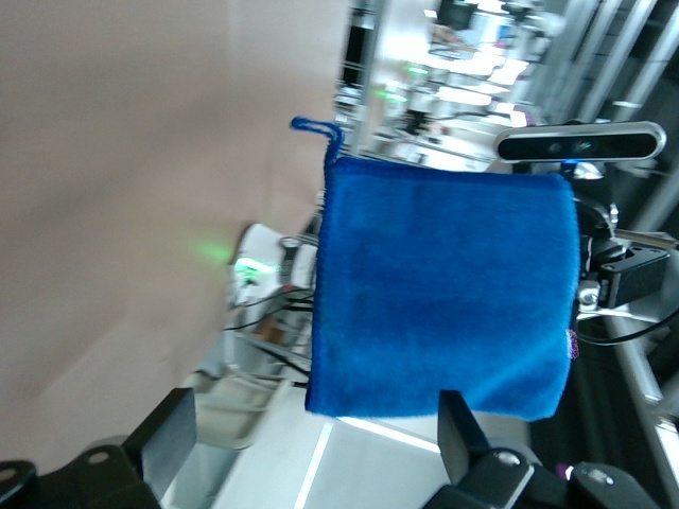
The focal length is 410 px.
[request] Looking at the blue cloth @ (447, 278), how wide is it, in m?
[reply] 0.127
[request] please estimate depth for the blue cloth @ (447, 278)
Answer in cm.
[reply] 20.3
